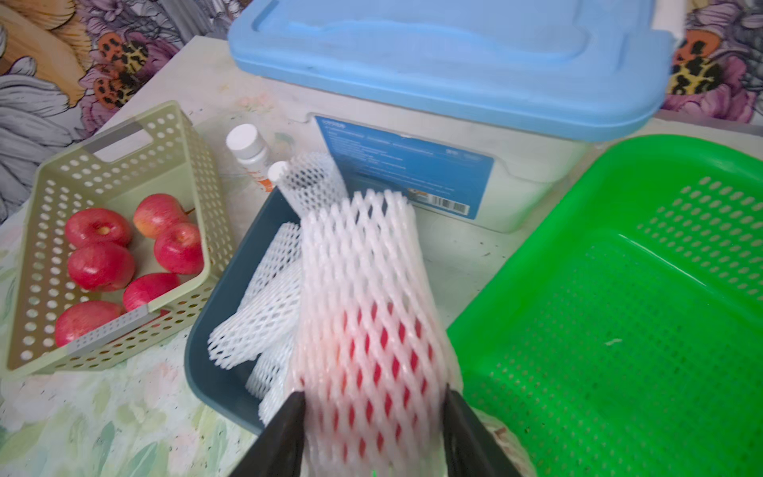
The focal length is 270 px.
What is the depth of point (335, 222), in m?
0.115
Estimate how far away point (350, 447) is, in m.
0.083
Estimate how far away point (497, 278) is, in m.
0.205
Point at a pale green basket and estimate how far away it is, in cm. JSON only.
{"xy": [171, 166], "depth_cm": 44.2}
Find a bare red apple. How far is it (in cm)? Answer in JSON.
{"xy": [179, 254], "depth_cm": 31.4}
